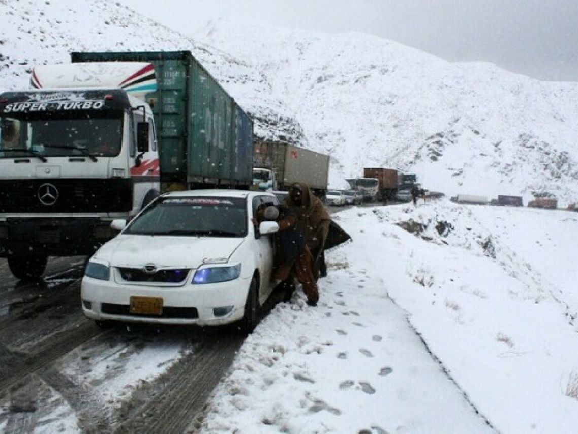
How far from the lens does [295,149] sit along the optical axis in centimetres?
3049

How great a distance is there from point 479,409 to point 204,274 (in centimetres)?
272

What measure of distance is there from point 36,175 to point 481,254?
63.4ft

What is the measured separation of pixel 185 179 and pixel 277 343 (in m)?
5.38

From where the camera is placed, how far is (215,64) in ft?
219

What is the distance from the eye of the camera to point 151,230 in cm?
555

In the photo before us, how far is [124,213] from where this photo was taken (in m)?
6.63

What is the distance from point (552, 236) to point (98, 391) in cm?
5687

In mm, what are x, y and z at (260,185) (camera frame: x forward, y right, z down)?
(23344, -1495, -1648)

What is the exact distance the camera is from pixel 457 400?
366 centimetres

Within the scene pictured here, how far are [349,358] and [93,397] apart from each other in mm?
2334

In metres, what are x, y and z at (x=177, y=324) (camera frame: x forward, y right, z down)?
(4.52, -1.13, 1.09)

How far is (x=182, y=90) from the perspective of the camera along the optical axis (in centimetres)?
908

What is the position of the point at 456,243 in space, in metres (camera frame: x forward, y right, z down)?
(23.96, 8.94, 1.44)

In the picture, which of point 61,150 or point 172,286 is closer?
point 172,286

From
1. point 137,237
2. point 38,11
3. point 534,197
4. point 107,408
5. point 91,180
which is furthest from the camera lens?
point 534,197

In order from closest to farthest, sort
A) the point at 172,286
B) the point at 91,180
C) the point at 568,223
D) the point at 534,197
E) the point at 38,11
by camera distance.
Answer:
the point at 172,286 → the point at 91,180 → the point at 38,11 → the point at 568,223 → the point at 534,197

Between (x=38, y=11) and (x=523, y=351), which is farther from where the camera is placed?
(x=38, y=11)

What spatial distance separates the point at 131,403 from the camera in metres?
3.49

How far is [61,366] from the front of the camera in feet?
13.6

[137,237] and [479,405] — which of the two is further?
[137,237]

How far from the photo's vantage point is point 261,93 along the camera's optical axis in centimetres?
6802

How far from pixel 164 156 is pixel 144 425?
667 centimetres
